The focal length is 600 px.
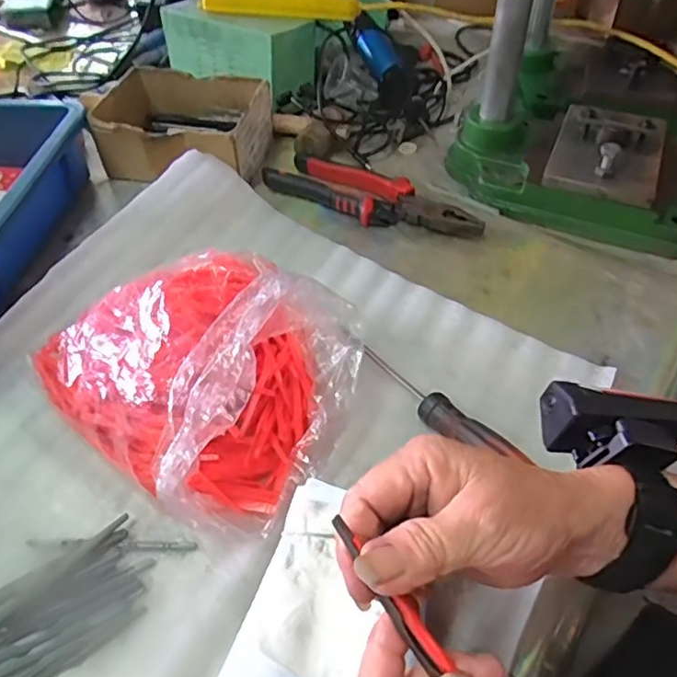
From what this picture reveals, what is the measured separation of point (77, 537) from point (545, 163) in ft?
1.737

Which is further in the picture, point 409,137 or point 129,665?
point 409,137

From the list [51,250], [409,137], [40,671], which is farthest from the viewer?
[409,137]

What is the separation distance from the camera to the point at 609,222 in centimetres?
57.0

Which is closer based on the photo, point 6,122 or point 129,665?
point 129,665

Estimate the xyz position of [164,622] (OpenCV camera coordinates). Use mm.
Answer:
(-99, 160, 337)

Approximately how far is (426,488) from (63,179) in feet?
1.629

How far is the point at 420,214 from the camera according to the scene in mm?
566

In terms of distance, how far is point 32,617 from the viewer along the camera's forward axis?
338 mm

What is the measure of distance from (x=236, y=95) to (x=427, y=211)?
10.39 inches

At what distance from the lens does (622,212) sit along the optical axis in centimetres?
56.0

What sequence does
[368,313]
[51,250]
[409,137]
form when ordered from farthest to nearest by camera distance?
[409,137]
[51,250]
[368,313]

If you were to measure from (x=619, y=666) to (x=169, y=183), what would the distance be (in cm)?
50.6

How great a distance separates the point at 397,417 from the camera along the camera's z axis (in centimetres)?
42.5

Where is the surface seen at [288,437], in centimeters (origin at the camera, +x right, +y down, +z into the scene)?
(-3.3, 6.6, 39.6)

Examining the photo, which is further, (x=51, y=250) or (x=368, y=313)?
(x=51, y=250)

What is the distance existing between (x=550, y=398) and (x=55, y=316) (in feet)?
1.238

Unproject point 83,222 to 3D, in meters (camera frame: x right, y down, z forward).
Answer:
(-0.256, -0.117, 0.600)

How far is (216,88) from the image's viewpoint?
665 mm

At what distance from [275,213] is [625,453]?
40.0cm

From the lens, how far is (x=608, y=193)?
0.558 metres

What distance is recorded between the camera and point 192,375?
32.3 cm

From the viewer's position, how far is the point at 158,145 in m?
0.598
